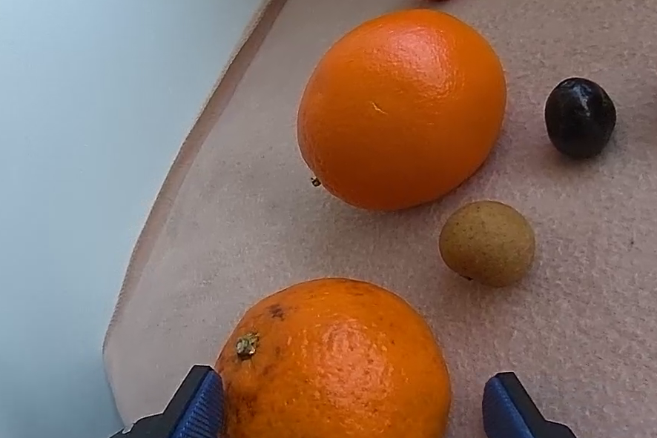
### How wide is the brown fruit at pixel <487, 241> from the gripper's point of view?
roughly 2.7 cm

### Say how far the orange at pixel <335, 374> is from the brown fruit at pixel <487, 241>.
roughly 5.3 cm

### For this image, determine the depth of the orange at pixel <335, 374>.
roughly 10.6 cm

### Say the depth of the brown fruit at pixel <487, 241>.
roughly 11.9 cm

